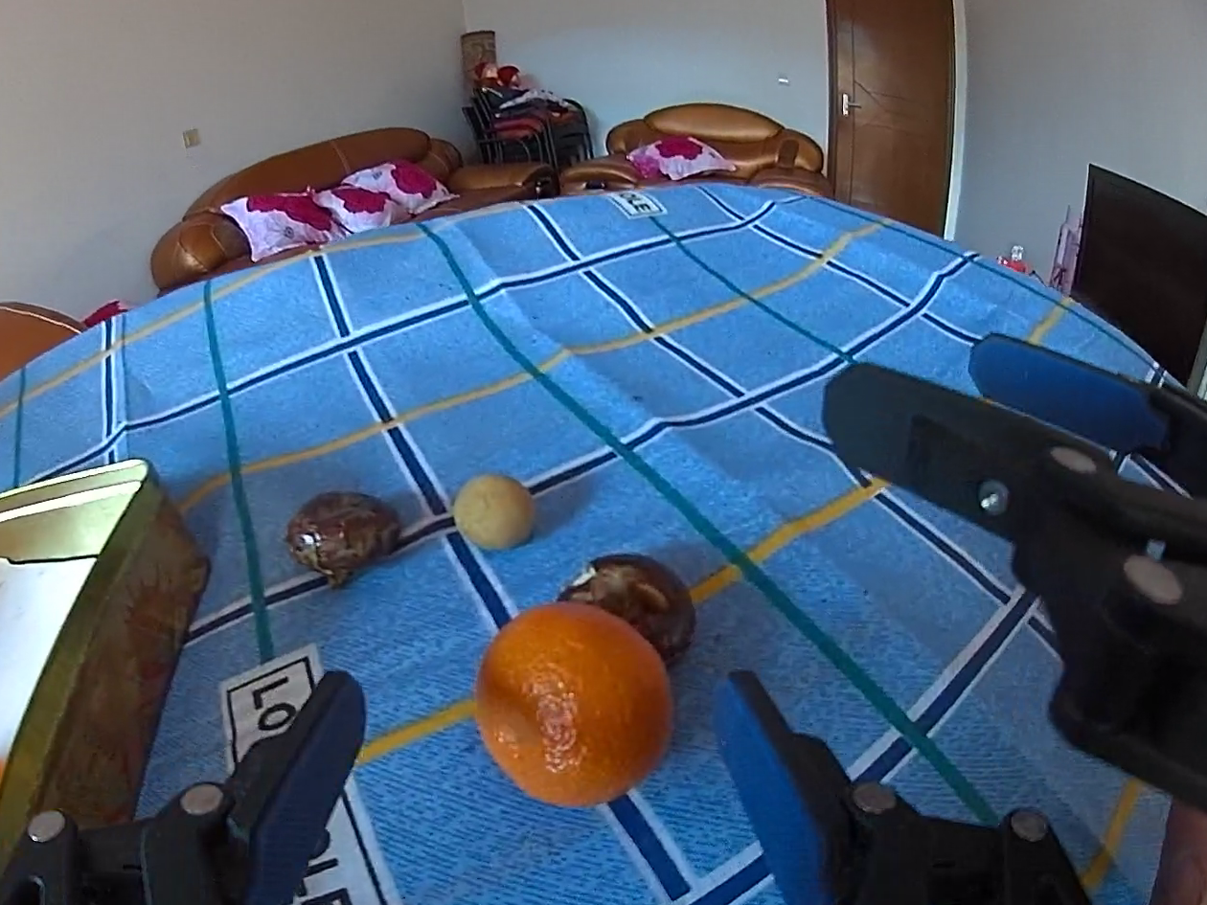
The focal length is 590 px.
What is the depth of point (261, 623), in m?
0.189
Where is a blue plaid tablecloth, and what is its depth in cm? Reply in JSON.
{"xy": [746, 334], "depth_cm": 30.4}
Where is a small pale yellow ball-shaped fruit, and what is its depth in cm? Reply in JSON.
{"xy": [494, 511], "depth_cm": 19.3}
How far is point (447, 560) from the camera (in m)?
0.203
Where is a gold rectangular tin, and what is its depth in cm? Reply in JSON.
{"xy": [104, 641], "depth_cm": 14.1}
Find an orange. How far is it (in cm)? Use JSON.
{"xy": [574, 703], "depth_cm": 11.6}
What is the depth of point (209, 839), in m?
0.062
